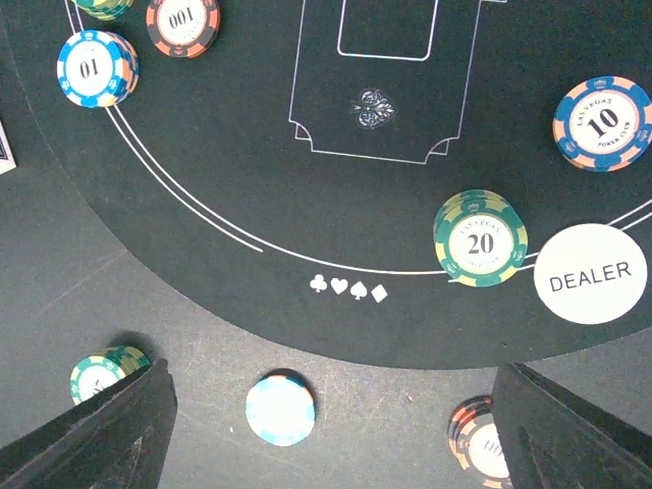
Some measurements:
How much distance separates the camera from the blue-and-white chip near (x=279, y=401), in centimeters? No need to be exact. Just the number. 22
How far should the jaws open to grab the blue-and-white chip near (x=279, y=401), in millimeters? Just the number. 40
